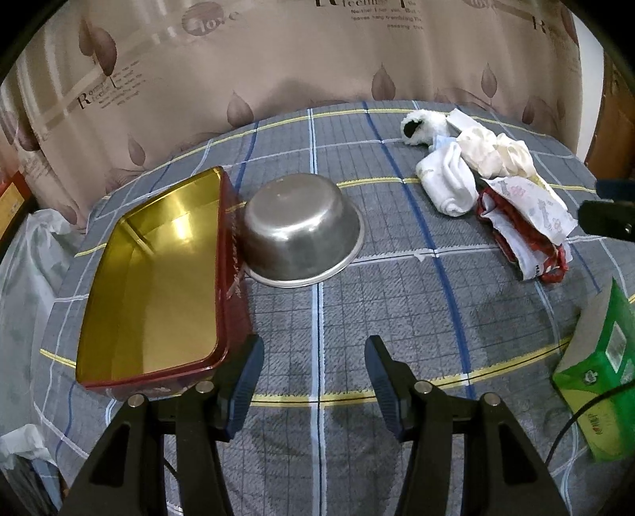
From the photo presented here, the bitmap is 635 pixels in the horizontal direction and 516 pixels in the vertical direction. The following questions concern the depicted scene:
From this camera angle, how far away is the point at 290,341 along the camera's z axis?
173 mm

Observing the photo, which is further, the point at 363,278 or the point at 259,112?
the point at 259,112

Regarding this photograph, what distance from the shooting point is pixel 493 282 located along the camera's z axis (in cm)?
16.5

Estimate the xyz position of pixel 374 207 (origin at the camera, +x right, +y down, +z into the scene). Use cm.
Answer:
(6.2, -6.8, 23.8)

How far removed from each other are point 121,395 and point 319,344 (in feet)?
0.599

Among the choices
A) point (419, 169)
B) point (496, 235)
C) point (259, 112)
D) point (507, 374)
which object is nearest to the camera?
point (507, 374)

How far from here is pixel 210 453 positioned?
0.047 metres

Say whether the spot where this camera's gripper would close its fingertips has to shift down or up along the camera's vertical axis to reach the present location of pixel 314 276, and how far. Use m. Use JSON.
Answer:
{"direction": "up", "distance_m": 0.033}

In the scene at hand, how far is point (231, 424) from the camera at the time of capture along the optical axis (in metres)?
0.064

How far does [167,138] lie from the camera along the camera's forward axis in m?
0.407

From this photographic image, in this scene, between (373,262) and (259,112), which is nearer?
(373,262)

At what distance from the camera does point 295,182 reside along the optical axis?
0.704 ft

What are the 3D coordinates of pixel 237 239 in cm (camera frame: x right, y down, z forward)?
(-7.2, -3.2, 22.1)

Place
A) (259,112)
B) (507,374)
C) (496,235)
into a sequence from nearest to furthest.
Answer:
(507,374) < (496,235) < (259,112)

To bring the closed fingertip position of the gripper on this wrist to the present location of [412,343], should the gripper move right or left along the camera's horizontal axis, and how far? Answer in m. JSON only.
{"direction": "right", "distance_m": 0.069}

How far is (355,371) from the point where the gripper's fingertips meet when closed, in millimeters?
47

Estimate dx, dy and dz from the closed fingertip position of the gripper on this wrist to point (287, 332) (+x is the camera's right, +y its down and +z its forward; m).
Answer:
(-0.019, 0.009, 0.047)

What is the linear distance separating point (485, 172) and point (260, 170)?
288 millimetres

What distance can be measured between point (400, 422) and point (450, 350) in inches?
4.17

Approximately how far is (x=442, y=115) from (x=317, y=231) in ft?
0.911

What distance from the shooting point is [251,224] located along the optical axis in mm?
197

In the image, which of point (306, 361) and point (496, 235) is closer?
point (306, 361)

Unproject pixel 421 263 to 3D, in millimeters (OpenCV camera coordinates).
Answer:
(90, -9, 189)

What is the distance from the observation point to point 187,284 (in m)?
0.224

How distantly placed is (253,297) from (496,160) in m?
0.278

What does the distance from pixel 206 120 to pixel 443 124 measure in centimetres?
43.3

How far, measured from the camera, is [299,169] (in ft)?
0.989
